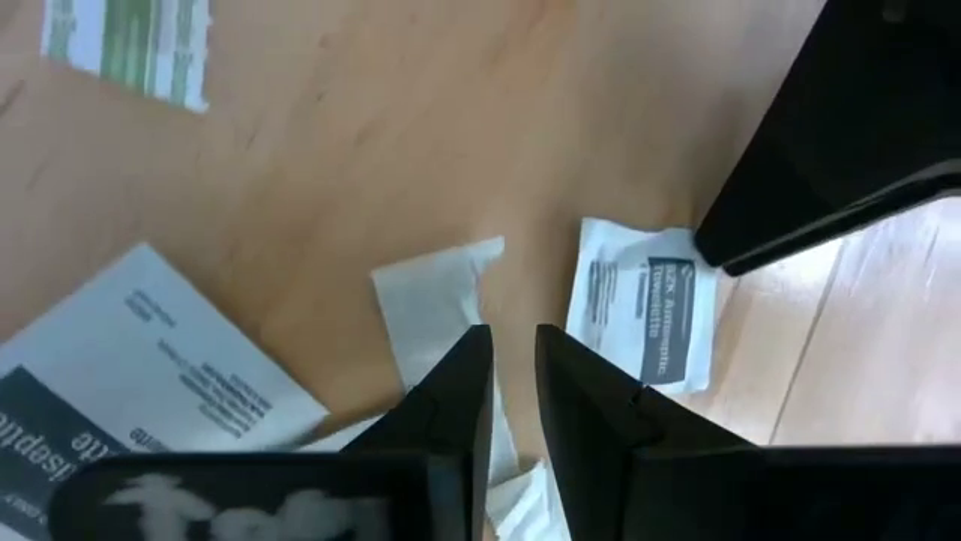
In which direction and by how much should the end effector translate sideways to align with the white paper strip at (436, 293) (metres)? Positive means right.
-0.020
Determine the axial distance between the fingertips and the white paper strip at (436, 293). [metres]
0.008
